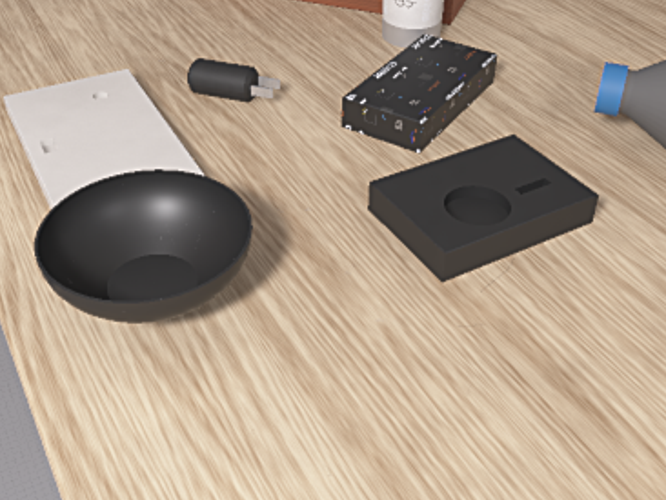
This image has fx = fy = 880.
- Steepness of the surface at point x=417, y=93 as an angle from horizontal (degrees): 0
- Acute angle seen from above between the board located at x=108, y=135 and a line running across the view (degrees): 62
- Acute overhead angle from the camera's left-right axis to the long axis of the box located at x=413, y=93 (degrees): 57
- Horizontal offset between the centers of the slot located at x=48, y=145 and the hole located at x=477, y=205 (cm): 24.6
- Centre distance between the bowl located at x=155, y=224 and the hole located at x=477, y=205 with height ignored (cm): 16.6
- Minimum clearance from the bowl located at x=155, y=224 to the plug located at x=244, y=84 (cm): 12.5
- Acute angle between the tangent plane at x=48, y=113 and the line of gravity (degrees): 90
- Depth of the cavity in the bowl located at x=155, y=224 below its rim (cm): 3.2
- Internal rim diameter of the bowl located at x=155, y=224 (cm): 9.6
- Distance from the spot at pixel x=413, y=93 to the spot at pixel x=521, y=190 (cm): 10.5
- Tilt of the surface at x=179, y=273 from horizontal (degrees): 0
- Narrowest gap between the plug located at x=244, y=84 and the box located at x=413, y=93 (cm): 4.8
